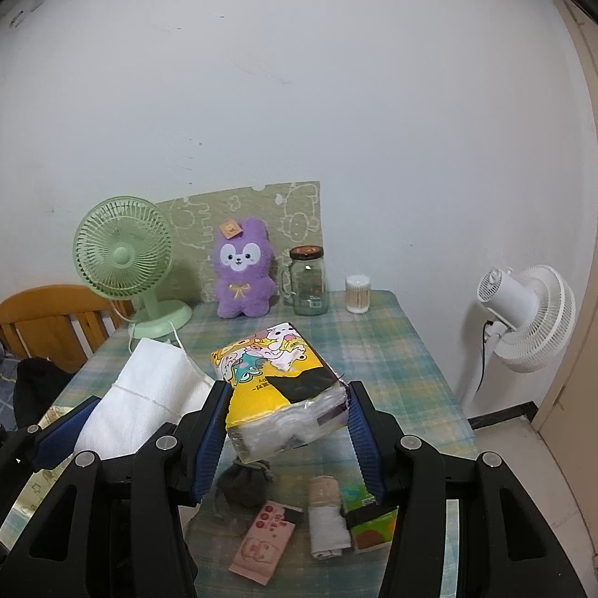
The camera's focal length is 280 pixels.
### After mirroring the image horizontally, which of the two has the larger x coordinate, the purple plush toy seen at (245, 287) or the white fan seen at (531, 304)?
the purple plush toy

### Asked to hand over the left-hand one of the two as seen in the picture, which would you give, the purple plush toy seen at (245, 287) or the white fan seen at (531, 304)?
the purple plush toy

